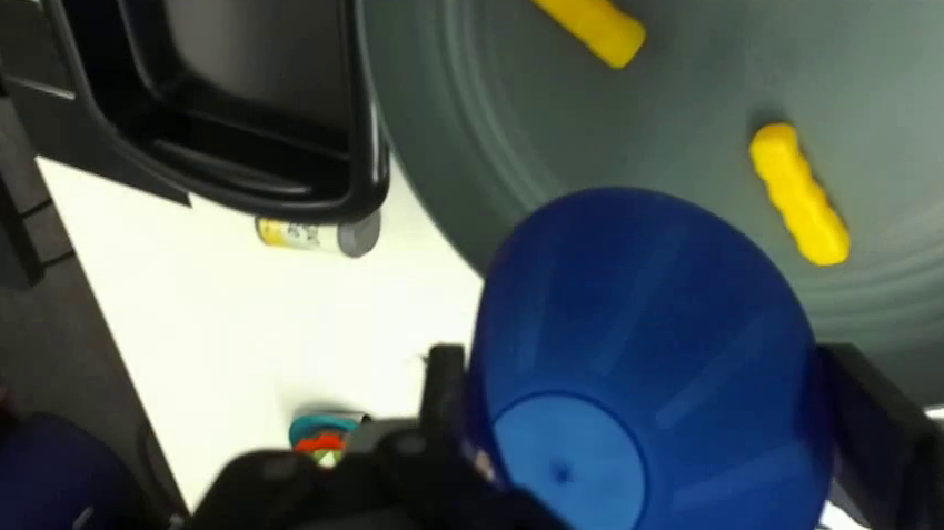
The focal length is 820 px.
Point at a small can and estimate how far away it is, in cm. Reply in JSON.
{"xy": [351, 237], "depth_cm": 35.8}
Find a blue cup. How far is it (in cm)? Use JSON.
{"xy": [648, 396], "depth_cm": 14.4}
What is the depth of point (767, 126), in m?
0.26
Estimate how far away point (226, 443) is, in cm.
58.6
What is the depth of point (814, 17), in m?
0.24
